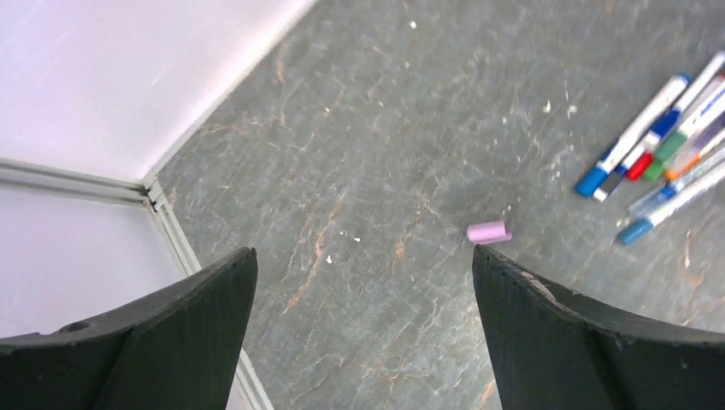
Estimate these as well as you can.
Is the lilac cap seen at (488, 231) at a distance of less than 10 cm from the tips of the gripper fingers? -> no
